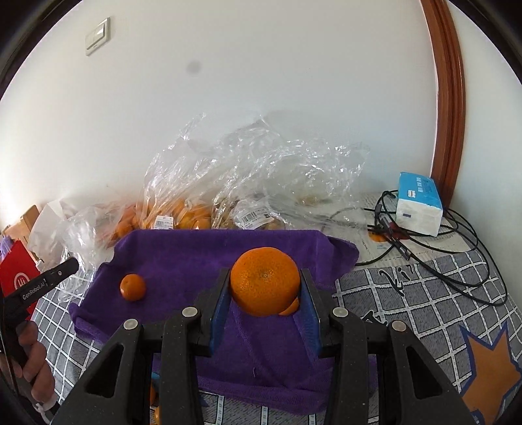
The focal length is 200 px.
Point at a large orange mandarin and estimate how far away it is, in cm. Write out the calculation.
Position in the image: (265, 280)
Edges: (230, 281), (299, 281)
Size in pixels = 299 - 230 = 69 px
Physical size ≈ 3.7 cm
Depth = focal length × physical size / size in pixels = 200 × 3.7 / 69 = 10.7 cm
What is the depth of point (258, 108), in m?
0.331
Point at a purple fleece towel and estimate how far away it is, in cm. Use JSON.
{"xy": [261, 363], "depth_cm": 16.1}
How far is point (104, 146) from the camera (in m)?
0.359
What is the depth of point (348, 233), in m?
0.299
